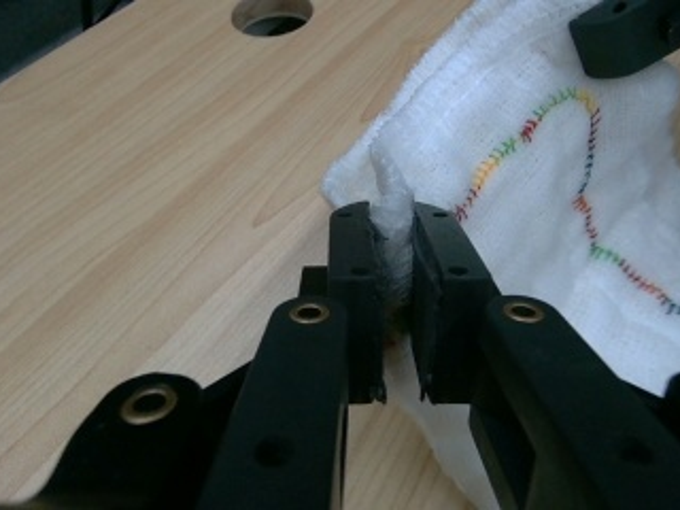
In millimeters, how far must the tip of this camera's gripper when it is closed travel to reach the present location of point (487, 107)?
47

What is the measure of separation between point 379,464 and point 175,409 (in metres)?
0.10

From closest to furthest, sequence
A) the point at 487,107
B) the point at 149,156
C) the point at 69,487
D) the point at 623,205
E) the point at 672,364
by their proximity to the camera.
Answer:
the point at 69,487, the point at 487,107, the point at 672,364, the point at 623,205, the point at 149,156

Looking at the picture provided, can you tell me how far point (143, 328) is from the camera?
0.575 ft

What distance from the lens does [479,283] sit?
77 millimetres

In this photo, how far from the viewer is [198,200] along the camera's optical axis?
8.11 inches

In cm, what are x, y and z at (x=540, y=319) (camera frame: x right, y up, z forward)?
(3.2, -1.0, 7.2)

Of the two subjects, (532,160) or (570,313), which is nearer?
(532,160)

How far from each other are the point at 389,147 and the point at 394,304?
0.121 ft

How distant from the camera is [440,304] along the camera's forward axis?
79 millimetres

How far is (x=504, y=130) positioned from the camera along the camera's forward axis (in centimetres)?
11.8

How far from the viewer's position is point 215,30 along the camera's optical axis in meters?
0.27

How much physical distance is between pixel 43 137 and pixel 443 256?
0.23 meters

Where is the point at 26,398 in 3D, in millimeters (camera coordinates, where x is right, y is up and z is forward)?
(-109, -50, 164)

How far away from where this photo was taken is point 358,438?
14.9 centimetres

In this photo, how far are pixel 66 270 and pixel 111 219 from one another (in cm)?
2.8

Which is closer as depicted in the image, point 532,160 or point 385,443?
point 532,160

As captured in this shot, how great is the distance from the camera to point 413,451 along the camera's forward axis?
0.15m

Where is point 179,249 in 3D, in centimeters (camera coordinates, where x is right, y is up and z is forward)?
(-6.6, 0.2, 19.3)

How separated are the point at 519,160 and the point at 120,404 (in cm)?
10.8

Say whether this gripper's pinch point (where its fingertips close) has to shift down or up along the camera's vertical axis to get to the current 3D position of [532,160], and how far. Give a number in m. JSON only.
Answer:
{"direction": "up", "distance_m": 0.028}

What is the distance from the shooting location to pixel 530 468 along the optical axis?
0.07 metres

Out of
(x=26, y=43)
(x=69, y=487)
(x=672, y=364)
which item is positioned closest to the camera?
(x=69, y=487)

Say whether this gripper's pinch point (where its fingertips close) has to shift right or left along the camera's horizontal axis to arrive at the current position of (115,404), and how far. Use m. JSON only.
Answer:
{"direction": "left", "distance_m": 0.044}

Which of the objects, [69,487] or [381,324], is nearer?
[69,487]

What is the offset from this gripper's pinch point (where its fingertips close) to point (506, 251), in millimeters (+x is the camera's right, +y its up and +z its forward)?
(33, 3, 16)

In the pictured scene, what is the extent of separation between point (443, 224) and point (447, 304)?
0.072ft
